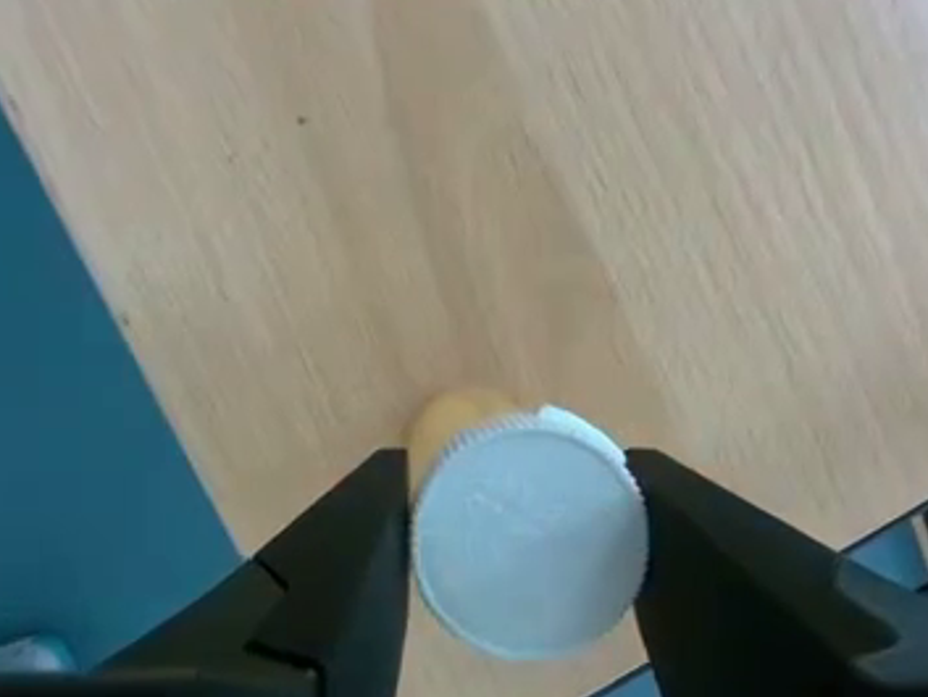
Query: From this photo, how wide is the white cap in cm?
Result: ~2.5 centimeters.
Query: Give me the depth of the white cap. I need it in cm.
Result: ~9.1 centimeters.
